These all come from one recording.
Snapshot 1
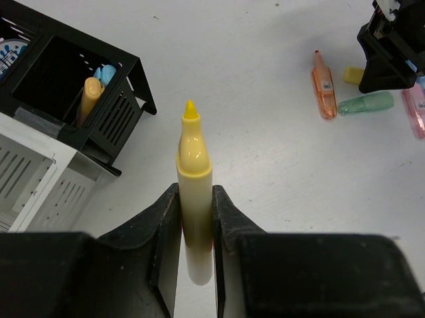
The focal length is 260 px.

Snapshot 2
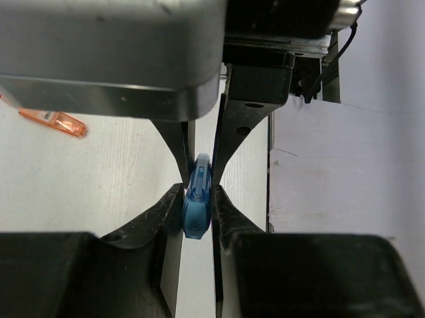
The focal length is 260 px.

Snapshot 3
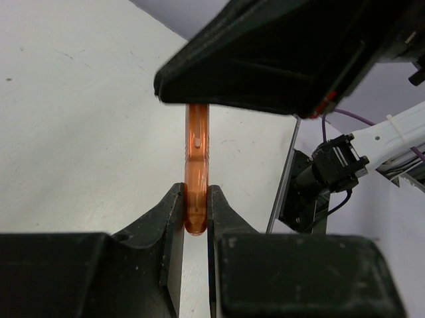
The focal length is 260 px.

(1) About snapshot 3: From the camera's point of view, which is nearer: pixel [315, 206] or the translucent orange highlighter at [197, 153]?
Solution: translucent orange highlighter at [197, 153]
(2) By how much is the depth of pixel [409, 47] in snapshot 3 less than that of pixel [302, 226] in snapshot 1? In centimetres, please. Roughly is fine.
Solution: 19
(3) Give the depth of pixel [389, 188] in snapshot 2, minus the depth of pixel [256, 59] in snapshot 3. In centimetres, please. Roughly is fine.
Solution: 31
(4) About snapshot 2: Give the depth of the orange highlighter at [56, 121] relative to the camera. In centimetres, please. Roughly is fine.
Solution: 34
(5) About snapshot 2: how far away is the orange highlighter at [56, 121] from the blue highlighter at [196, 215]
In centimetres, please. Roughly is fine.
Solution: 30
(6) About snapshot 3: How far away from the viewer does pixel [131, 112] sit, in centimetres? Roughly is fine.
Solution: 47
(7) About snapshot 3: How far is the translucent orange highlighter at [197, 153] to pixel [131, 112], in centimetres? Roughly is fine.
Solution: 36
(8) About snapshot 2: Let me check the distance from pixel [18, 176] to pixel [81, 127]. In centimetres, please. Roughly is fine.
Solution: 10
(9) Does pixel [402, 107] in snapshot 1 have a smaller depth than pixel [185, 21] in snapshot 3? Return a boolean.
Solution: true
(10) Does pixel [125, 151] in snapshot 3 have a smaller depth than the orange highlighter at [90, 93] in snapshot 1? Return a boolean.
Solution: false
